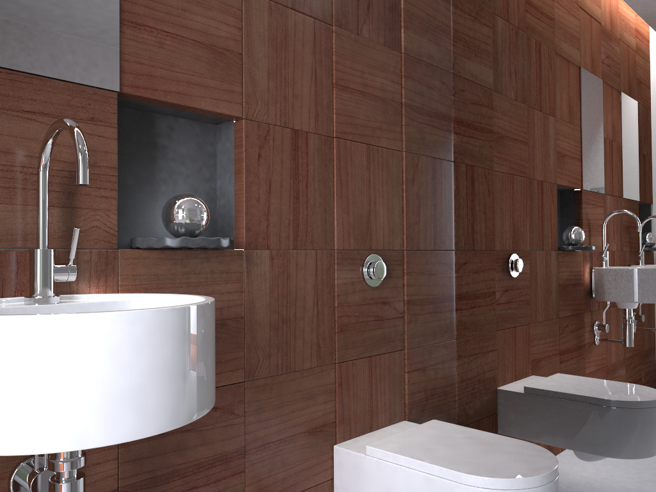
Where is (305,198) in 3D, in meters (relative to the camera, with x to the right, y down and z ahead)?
(-0.06, -0.13, 1.52)

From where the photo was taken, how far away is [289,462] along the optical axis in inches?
57.6

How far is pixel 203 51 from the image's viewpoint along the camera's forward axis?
51.2 inches

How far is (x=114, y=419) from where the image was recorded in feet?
2.34

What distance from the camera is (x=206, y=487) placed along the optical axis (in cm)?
128

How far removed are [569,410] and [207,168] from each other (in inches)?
51.0

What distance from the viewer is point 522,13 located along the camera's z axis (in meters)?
1.86

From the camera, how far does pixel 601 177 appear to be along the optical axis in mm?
1683

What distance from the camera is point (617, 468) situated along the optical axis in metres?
1.65

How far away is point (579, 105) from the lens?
1729 millimetres

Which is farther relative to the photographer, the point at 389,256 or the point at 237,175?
the point at 389,256

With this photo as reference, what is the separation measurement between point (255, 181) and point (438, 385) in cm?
100

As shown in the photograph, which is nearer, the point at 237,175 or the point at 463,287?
the point at 237,175

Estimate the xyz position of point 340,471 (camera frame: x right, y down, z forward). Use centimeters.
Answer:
(3, 62, 155)

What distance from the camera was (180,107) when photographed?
128 centimetres

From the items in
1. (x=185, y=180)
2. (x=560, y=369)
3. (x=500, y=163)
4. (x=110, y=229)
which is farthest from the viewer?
(x=500, y=163)

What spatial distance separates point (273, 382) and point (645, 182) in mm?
1168

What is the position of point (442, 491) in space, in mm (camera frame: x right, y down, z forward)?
(269, 575, 1329)

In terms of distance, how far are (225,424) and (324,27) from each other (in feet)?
3.55

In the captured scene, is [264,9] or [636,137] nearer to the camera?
[264,9]

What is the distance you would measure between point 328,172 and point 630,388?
1059mm

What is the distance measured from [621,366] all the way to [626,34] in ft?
3.15

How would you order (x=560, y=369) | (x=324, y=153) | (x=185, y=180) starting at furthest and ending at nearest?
(x=560, y=369)
(x=324, y=153)
(x=185, y=180)
